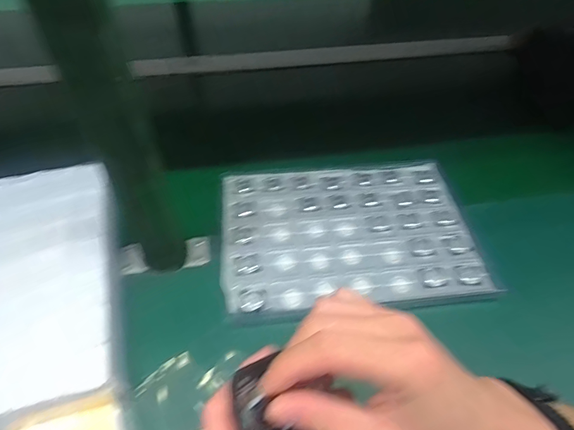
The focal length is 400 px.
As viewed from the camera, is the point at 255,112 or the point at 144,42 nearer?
the point at 144,42

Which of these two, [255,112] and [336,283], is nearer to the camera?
[336,283]

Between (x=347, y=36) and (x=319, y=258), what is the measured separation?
5.513ft

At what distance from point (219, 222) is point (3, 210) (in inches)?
10.37

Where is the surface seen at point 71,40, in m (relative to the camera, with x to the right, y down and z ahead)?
(-0.138, -0.112, 0.254)

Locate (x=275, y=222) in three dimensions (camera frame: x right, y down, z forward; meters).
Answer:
(-0.015, 0.010, 0.516)

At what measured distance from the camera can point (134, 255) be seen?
46.6 cm

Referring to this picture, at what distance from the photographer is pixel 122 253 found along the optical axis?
46.1 centimetres

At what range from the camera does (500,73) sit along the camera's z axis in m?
0.871

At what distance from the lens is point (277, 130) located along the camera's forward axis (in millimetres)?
1347

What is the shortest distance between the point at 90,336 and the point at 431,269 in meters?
0.377

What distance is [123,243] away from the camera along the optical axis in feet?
1.523

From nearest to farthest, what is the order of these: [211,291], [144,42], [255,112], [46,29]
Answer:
[46,29]
[211,291]
[144,42]
[255,112]

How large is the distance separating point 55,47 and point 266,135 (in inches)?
44.43

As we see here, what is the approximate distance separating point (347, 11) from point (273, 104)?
0.767 meters

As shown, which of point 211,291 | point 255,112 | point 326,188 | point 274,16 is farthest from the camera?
point 274,16

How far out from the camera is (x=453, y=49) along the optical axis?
85.5cm

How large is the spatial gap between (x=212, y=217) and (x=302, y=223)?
11.6cm

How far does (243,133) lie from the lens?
139.1cm

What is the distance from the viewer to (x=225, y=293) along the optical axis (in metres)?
0.443

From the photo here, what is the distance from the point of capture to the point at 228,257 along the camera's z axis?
475 millimetres

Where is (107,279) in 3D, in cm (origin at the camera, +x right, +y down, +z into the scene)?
(-19.3, 6.9, 42.8)
